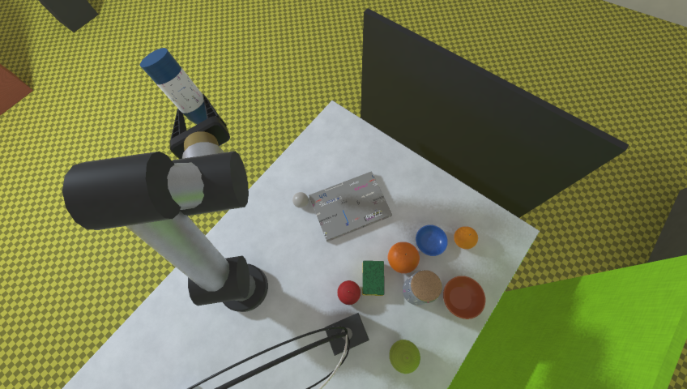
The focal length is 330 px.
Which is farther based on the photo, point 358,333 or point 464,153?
point 464,153

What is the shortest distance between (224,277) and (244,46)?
6.501 feet

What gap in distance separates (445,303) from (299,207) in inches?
18.68

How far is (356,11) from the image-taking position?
2.297m

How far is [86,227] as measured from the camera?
42.8cm

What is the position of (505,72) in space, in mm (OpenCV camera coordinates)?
(1027, -771, 2065)

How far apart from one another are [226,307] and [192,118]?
0.501 meters

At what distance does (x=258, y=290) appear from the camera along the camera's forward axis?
863mm

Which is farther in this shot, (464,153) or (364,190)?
(464,153)

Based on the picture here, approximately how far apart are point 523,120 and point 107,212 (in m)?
0.966

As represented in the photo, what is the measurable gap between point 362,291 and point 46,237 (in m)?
1.882

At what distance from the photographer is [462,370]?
4.459 feet

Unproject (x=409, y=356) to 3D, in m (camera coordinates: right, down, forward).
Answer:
(0.155, 0.379, 0.765)

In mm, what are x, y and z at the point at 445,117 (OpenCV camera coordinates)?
(346, -261, 1103)

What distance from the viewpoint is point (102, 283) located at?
1.663m

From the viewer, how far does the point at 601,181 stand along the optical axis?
1.780 metres

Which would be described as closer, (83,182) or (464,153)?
(83,182)

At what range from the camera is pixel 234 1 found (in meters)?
2.373

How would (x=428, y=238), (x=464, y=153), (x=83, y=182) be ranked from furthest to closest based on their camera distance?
(x=464, y=153) → (x=428, y=238) → (x=83, y=182)

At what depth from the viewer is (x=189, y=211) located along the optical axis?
523 millimetres

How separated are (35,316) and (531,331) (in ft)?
7.245

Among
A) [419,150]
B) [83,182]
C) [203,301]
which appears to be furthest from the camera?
[419,150]

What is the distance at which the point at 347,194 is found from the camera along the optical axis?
0.969m
